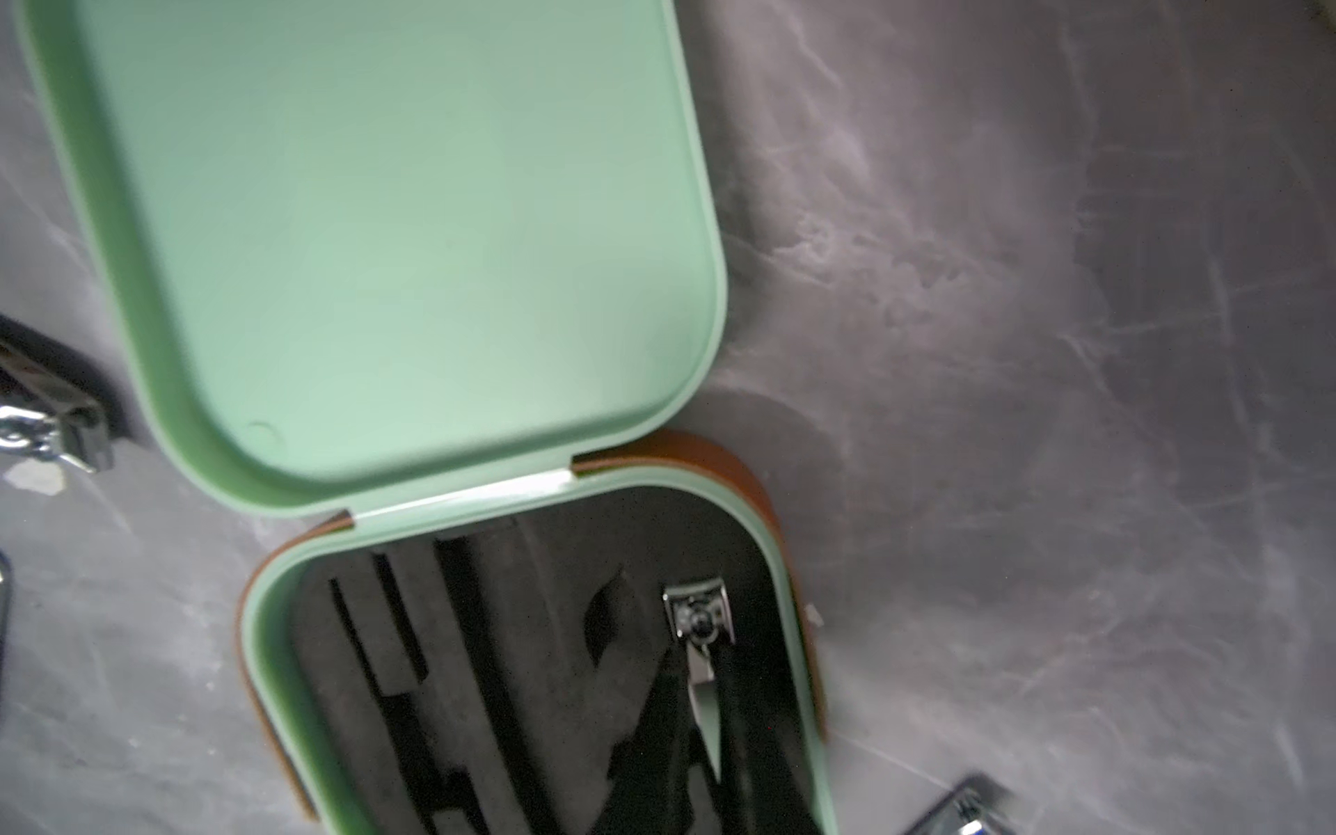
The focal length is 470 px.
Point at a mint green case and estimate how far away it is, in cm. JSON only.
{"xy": [392, 201], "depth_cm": 8.2}
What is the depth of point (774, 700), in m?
0.097
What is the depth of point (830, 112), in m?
0.086
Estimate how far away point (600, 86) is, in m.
0.081
